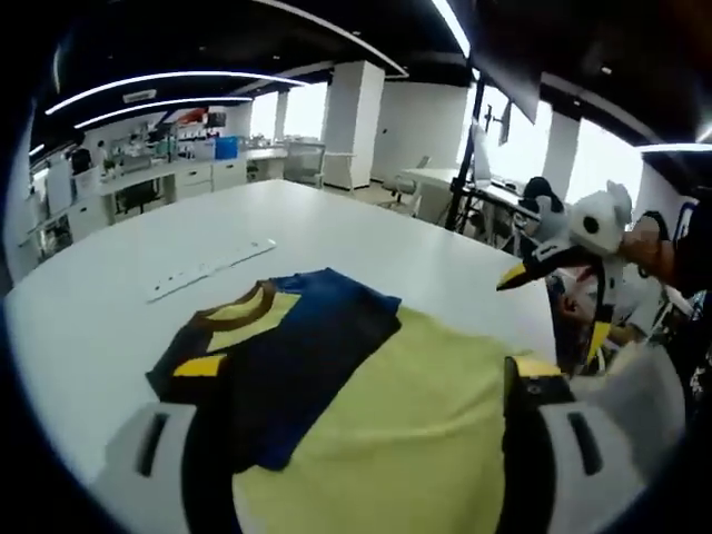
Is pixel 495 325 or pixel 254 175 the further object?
pixel 254 175

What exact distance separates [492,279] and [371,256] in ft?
0.905

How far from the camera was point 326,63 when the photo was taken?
12.266 ft

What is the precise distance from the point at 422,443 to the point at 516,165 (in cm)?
477.9

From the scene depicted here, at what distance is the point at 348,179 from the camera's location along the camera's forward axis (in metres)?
4.000

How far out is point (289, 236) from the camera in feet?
1.722

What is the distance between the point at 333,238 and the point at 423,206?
100.65 inches

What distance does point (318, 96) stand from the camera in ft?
15.586

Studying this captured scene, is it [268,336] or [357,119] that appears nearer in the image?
[268,336]

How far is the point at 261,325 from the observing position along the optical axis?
277 millimetres

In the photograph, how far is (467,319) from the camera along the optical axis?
13.58 inches

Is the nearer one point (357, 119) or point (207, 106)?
point (357, 119)

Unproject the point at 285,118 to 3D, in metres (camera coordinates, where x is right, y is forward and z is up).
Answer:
(-2.215, 5.333, 3.951)

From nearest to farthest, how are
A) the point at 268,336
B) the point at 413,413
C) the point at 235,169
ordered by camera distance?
the point at 413,413, the point at 268,336, the point at 235,169

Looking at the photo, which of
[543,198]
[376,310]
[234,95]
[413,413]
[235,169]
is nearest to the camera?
[413,413]

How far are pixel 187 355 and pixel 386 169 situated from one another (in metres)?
5.298

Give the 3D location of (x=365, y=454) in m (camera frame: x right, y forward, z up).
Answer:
(0.000, 0.159, -0.174)

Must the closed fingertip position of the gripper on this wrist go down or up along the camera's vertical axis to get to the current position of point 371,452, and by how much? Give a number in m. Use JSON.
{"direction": "down", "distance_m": 0.123}

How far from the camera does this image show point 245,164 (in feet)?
6.792

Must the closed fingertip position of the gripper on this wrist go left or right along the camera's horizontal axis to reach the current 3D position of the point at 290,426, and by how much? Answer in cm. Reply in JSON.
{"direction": "left", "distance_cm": 6.7}

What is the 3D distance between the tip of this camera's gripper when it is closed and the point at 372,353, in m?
0.156

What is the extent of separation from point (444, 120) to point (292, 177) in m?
3.425

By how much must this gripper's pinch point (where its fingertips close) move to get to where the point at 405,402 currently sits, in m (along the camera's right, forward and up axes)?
(0.045, 0.089, -0.098)

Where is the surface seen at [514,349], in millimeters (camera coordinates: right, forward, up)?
(225, 285, -133)

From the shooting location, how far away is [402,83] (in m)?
4.047

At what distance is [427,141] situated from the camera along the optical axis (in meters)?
4.314

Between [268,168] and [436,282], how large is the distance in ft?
10.348
